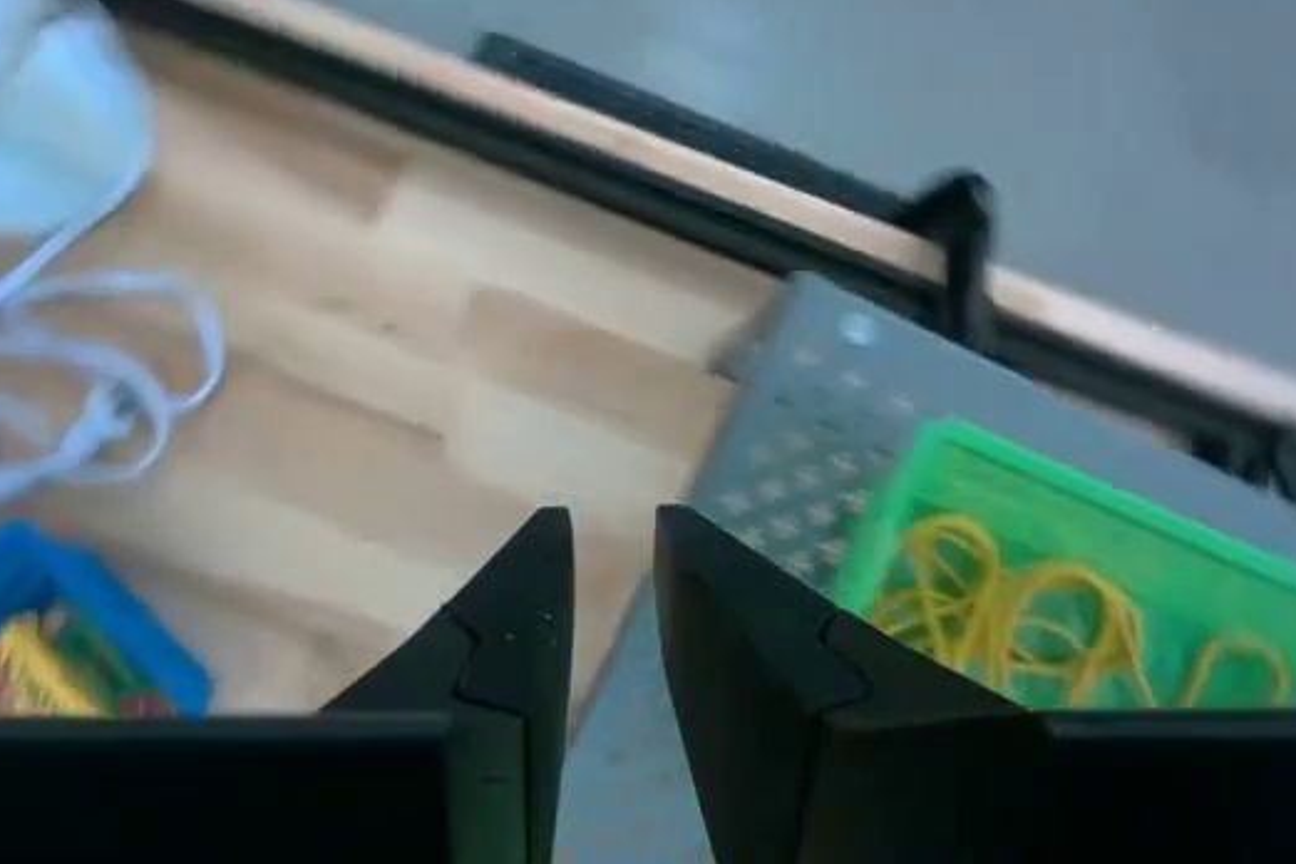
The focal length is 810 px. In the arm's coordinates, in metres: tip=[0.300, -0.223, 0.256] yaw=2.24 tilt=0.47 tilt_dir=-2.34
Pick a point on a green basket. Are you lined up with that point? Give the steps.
Green basket: at (1210, 589)
Where the gripper would land: (613, 520)
Gap right in the image ≈ 0.171 m
Gap up in the image ≈ -0.016 m
Image right, in the arm's axes = (cos(yaw), sin(yaw)) = (cos(2.24), sin(2.24)) = (-0.620, 0.784)
Image up, in the arm's axes = (-sin(yaw), cos(yaw)) = (-0.784, -0.620)
Move = gap right · image right + gap up · image up = 0.171 · (-0.620, 0.784) + (-0.016) · (-0.784, -0.620) = (-0.093, 0.144) m
New position = tip + move = (0.300, -0.223) + (-0.093, 0.144) = (0.207, -0.079) m
Length of the move = √((-0.093)² + 0.144²) = 0.171 m
Lined up (within 0.02 m)? 0.171 ≥ 0.02, so no
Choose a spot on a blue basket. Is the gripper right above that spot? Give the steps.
Blue basket: at (23, 572)
Where the gripper would land: (613, 520)
Gap right in the image ≈ -0.245 m
Gap up in the image ≈ -0.023 m
Image right, in the arm's axes = (cos(yaw), sin(yaw)) = (cos(2.24), sin(2.24)) = (-0.620, 0.784)
Image up, in the arm's axes = (-sin(yaw), cos(yaw)) = (-0.784, -0.620)
Move = gap right · image right + gap up · image up = -0.245 · (-0.620, 0.784) + (-0.023) · (-0.784, -0.620) = (0.170, -0.178) m
New position = tip + move = (0.300, -0.223) + (0.170, -0.178) = (0.470, -0.401) m
Length of the move = √(0.170² + (-0.178)²) = 0.246 m
Lined up (within 0.02 m)? 0.246 ≥ 0.02, so no
